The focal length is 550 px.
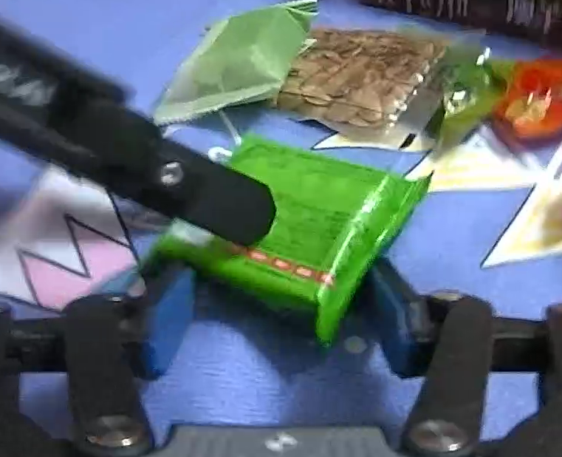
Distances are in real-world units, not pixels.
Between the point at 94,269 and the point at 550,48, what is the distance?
0.820ft

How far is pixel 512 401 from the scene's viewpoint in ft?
0.43

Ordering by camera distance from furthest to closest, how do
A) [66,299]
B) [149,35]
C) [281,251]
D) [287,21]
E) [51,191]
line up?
[149,35], [287,21], [51,191], [66,299], [281,251]

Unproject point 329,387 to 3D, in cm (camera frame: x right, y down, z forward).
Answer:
(1.4, 4.5, 15.1)

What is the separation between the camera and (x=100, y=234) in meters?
0.20

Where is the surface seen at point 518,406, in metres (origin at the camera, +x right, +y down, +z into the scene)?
(0.062, 0.049, 0.132)

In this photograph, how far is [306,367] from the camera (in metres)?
0.16

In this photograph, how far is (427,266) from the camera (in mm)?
176

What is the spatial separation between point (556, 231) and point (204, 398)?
12.8 cm

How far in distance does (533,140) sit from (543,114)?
0.01 metres

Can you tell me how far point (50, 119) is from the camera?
0.374 ft

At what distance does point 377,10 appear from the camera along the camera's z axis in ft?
1.02

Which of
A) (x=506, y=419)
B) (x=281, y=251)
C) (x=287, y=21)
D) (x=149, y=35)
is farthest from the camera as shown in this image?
(x=149, y=35)

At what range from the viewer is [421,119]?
0.754 feet

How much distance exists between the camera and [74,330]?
0.277 feet

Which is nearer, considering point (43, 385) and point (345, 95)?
point (43, 385)

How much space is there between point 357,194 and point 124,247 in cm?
8.8

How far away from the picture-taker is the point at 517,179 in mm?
197

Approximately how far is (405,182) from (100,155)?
99 mm

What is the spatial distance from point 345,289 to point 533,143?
116 mm

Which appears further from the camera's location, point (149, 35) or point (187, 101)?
point (149, 35)

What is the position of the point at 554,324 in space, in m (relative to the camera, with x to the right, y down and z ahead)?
(0.046, 0.018, 0.085)

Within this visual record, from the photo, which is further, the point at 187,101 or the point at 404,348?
the point at 187,101
